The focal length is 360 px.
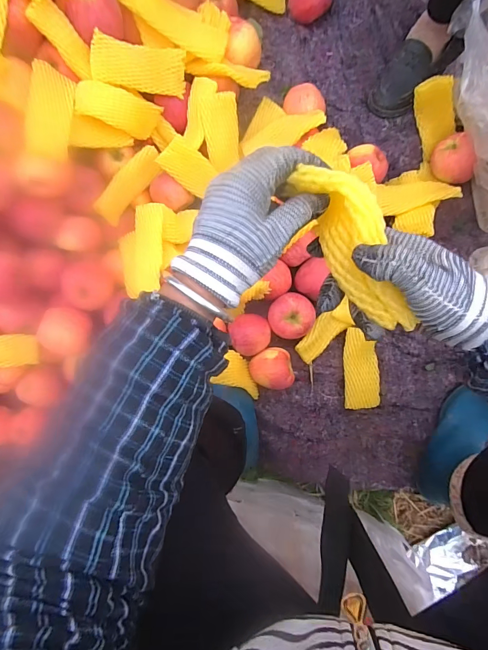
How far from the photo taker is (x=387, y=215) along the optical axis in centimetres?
64.6

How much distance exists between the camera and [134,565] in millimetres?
217

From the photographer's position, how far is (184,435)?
23.3 centimetres

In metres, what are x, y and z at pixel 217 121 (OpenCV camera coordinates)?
(-0.046, -0.351, 0.622)

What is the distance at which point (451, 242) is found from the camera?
2.265 feet

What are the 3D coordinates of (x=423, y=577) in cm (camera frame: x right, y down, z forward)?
(24.7, 34.7, 49.6)

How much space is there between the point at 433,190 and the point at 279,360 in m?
0.40

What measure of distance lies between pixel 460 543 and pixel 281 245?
2.352ft

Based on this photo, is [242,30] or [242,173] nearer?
[242,173]

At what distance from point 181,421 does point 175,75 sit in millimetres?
633

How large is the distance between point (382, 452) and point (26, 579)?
62.0 cm

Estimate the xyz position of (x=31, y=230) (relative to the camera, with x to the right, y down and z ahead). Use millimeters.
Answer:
(-356, -158, 605)

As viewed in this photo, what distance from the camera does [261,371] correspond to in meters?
0.65

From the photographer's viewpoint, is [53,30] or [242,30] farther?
[242,30]

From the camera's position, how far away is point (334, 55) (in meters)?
0.72

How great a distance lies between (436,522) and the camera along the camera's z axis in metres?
0.67

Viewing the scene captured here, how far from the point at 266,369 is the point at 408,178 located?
0.43 meters

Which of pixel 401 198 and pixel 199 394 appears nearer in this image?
pixel 199 394

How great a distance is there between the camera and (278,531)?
567 millimetres

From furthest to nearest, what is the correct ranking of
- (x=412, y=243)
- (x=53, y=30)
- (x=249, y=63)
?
(x=249, y=63) > (x=53, y=30) > (x=412, y=243)

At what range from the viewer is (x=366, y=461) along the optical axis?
2.204ft

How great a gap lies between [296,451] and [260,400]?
113 millimetres

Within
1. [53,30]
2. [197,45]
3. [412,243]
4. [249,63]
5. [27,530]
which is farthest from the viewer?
[249,63]
